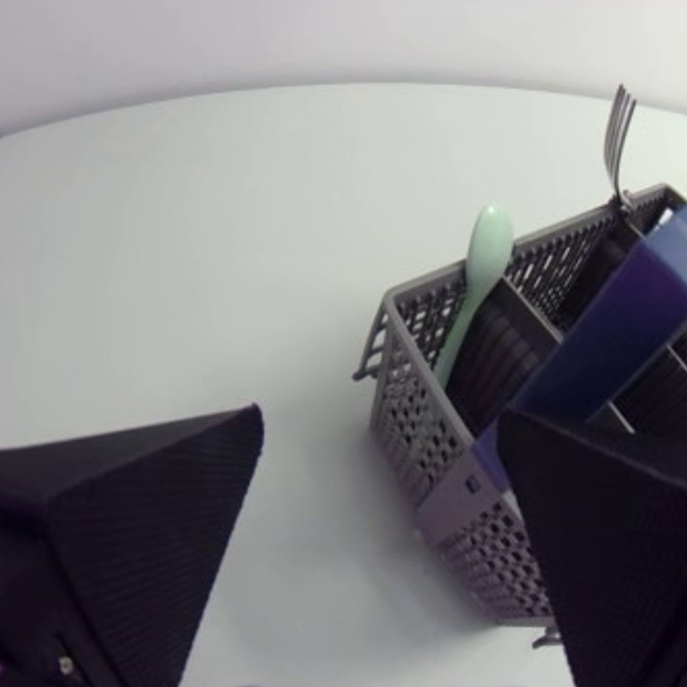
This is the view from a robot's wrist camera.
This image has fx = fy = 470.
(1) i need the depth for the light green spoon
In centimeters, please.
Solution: 17.9
